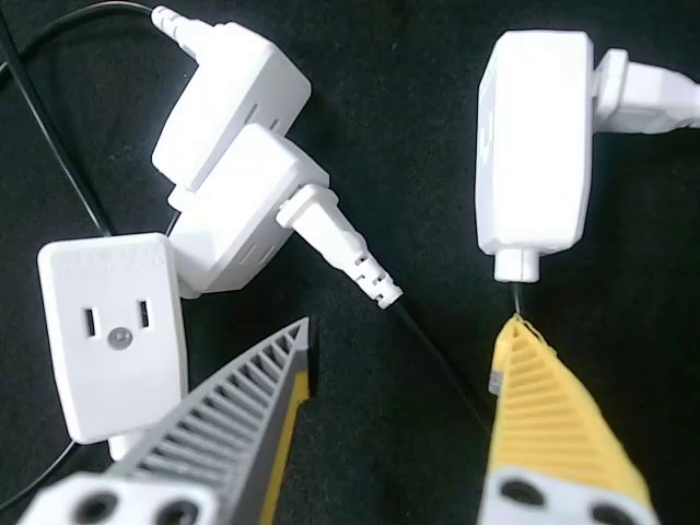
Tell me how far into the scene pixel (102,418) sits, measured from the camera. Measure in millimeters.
The camera sees pixel (102,418) at a depth of 118 mm.
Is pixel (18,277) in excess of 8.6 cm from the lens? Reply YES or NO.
YES
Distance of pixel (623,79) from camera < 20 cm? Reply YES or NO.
YES
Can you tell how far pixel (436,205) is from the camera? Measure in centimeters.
The distance between the lens and pixel (436,205) is 14.4 cm.
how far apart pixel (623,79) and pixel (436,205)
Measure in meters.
Pixel (436,205) lies at a distance from pixel (623,79) of about 0.054 m.
